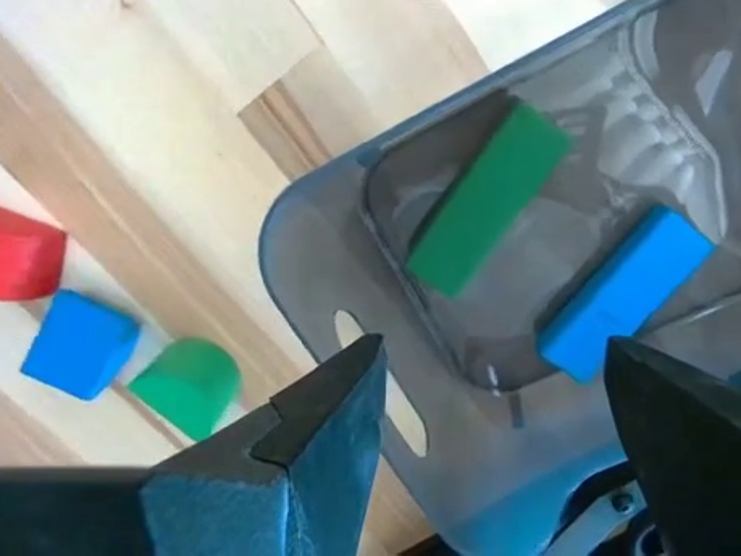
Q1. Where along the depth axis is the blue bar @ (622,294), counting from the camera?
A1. 202 millimeters

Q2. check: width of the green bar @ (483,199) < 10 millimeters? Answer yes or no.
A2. no

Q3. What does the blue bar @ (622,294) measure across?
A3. 27 millimeters

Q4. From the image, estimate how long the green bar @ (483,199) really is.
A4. 77 millimeters

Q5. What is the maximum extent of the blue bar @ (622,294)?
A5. 76 millimeters

